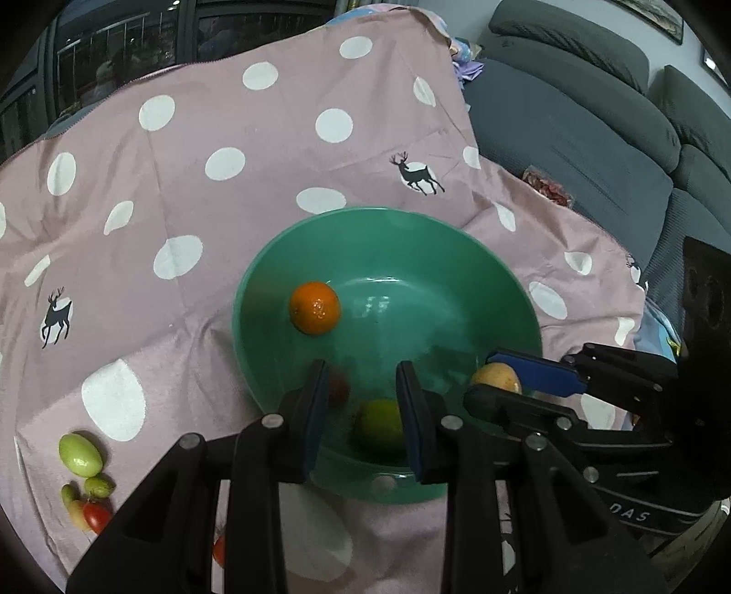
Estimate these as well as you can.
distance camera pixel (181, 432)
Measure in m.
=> ~0.157 m.
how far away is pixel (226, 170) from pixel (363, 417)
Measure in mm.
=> ~405 mm.
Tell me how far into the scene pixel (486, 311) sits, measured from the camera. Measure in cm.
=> ~23.1 cm.
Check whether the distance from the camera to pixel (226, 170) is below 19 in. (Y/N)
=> Y.
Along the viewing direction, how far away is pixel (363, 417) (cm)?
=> ~16.6 cm.
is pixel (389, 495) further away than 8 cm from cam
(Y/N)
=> Y.
